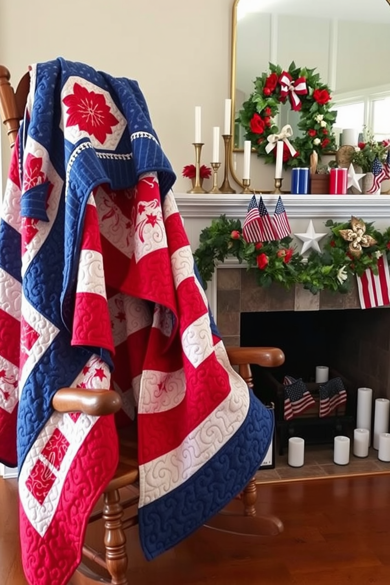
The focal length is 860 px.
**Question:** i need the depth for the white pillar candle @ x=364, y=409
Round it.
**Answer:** Looking through the camera, the white pillar candle @ x=364, y=409 is about 3.9 metres away.

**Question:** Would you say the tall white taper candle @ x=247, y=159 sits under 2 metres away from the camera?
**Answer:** no

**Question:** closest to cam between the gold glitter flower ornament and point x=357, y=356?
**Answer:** Between the gold glitter flower ornament and point x=357, y=356, the one that comes first in depth is the gold glitter flower ornament.

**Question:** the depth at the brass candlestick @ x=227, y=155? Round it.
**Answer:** In this image, the depth of the brass candlestick @ x=227, y=155 is roughly 3.5 metres.

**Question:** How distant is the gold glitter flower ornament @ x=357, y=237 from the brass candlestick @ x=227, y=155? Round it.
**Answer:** The Euclidean distance from the brass candlestick @ x=227, y=155 to the gold glitter flower ornament @ x=357, y=237 measures 0.6 metres.

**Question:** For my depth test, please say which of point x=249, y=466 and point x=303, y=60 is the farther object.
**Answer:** In terms of distance to the camera, between point x=249, y=466 and point x=303, y=60 the larger belongs to point x=303, y=60.

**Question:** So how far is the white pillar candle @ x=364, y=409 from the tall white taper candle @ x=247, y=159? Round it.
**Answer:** The distance of the white pillar candle @ x=364, y=409 from the tall white taper candle @ x=247, y=159 is about 1.3 metres.

